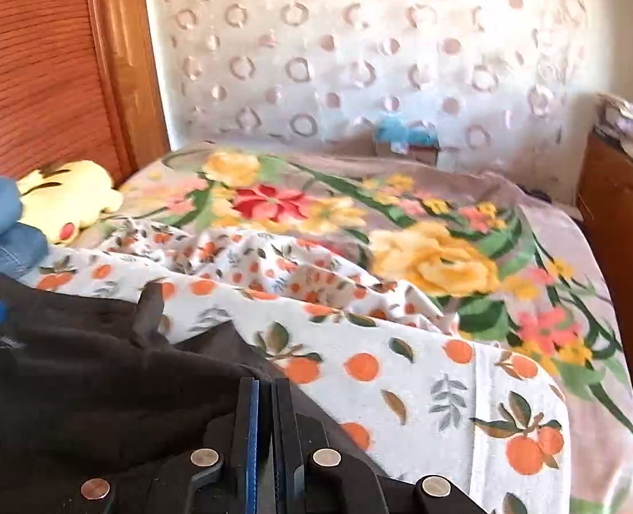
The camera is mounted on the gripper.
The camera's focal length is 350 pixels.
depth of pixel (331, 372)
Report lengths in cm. 18.4
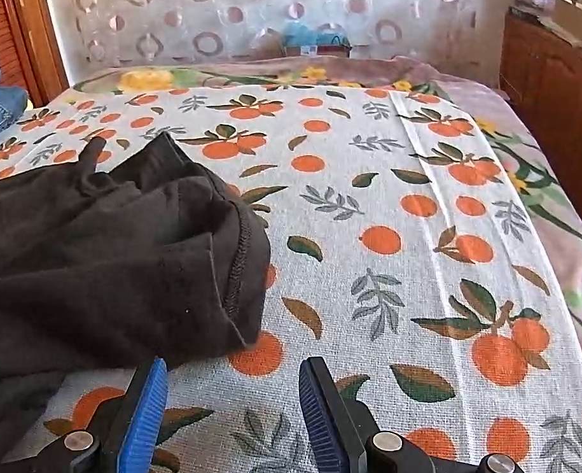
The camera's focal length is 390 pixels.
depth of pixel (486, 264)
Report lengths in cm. 18.3
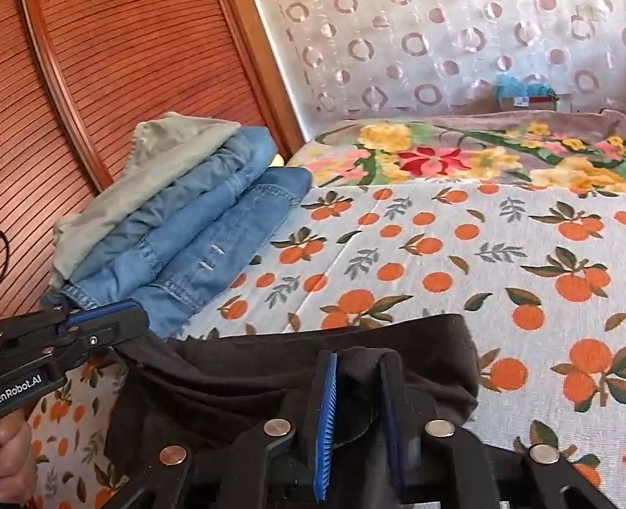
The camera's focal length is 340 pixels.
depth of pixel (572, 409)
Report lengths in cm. 12.4
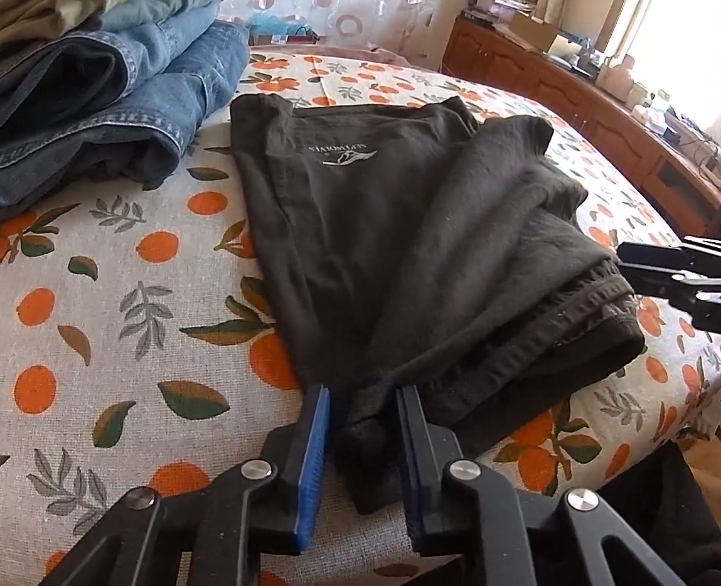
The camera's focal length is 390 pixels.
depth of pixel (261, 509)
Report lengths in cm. 6.8
